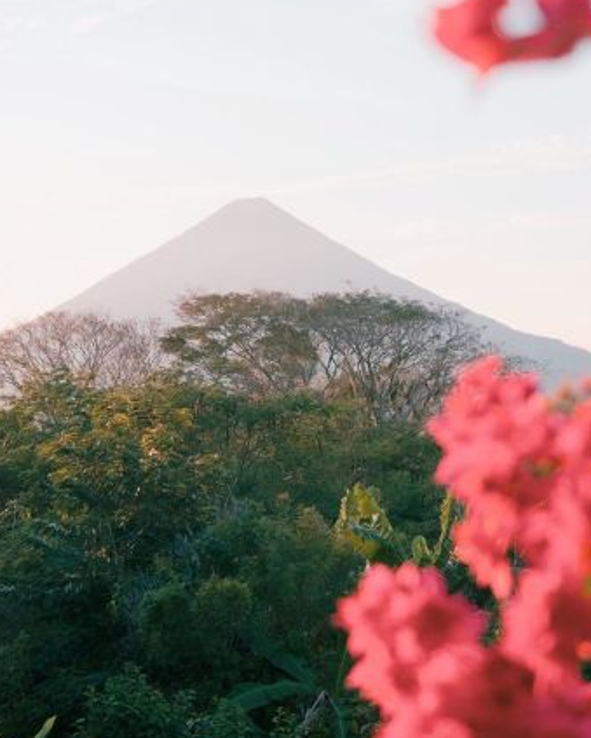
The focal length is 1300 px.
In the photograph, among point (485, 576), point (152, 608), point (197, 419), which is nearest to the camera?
point (485, 576)

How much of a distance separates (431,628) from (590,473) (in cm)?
31

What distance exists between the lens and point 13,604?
12.5 metres

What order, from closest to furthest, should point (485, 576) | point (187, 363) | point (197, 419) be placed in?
point (485, 576) → point (197, 419) → point (187, 363)

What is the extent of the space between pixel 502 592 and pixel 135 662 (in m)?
11.1

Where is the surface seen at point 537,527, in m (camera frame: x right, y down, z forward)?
(0.26, 0.17, 1.41)

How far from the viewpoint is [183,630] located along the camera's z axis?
11.9m

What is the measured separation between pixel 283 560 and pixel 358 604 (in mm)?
11244

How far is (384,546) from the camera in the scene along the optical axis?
10.00m

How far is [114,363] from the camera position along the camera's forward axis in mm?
31588

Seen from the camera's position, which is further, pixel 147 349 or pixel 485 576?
pixel 147 349

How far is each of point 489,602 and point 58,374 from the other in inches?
275

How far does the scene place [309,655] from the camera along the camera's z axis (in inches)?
488

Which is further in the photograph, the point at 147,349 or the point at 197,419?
the point at 147,349

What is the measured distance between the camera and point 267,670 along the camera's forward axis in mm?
12414

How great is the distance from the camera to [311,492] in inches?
760

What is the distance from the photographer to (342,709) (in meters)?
11.4

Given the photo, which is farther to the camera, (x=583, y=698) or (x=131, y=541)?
(x=131, y=541)

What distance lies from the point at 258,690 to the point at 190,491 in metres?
2.49

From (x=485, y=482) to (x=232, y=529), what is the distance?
11.7 m

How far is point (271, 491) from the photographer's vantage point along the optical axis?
62.8 feet

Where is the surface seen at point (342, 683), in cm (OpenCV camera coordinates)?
(42, 281, 1163)

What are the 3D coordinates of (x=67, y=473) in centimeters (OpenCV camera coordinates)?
(-230, 105, 1301)
